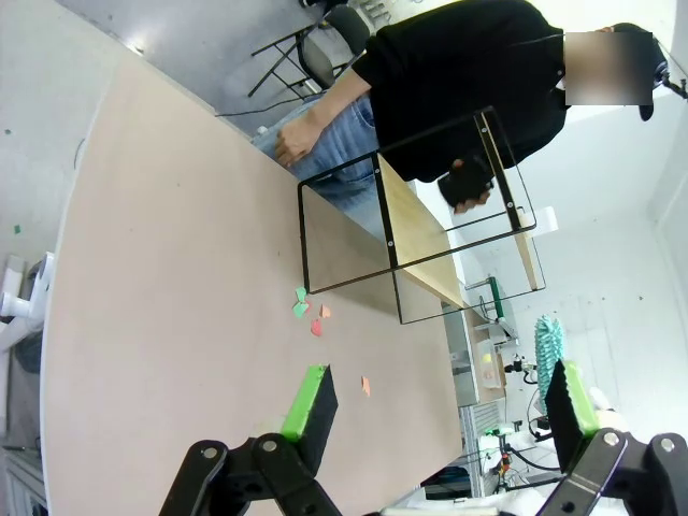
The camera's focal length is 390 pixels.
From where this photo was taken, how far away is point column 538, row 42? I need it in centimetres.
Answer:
Estimated at 70.5 cm.
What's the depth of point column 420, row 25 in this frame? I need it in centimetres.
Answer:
Looks like 74.5 cm.
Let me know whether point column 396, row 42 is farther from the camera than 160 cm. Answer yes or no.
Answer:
No
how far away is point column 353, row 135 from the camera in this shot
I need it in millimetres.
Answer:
Point column 353, row 135 sits about 901 mm away.
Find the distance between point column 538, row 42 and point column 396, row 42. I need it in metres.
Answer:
Approximately 0.334 m.
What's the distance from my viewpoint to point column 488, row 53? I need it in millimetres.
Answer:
Point column 488, row 53 sits about 738 mm away.
